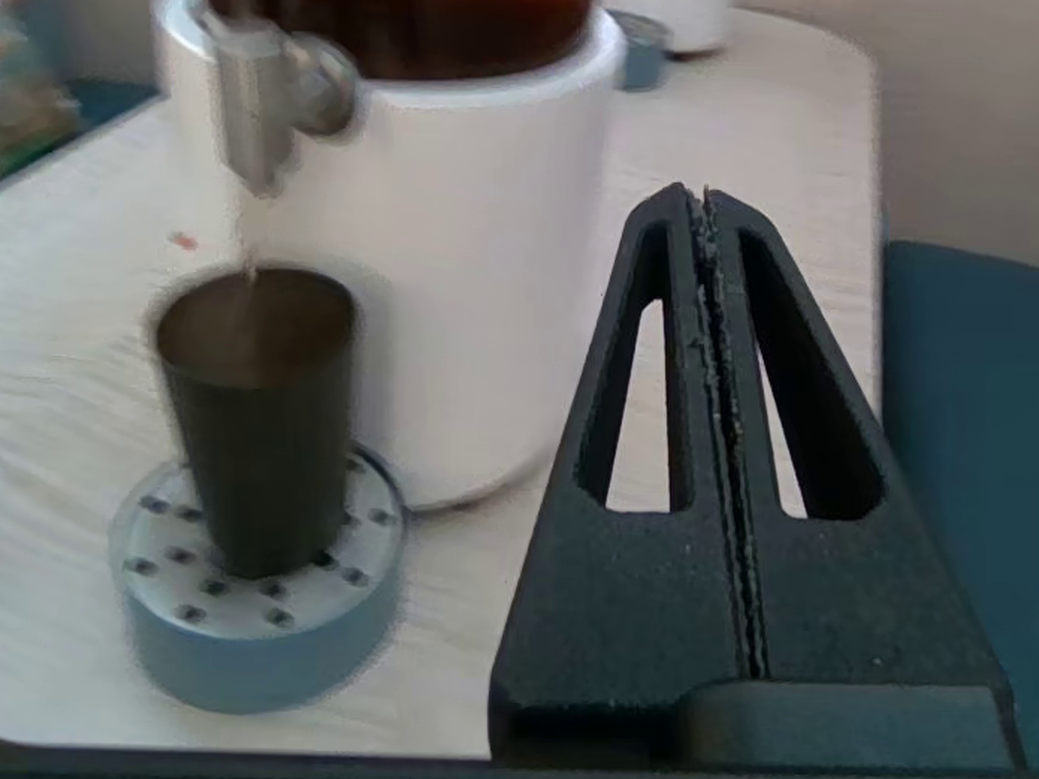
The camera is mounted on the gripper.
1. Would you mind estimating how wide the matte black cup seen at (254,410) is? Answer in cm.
6.4 cm.
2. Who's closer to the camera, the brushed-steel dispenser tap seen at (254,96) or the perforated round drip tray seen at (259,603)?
The brushed-steel dispenser tap.
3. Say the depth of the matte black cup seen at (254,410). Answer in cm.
34.5 cm.
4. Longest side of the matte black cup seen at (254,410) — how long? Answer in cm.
12.4 cm.
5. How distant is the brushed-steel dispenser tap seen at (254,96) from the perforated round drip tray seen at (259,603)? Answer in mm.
207 mm.
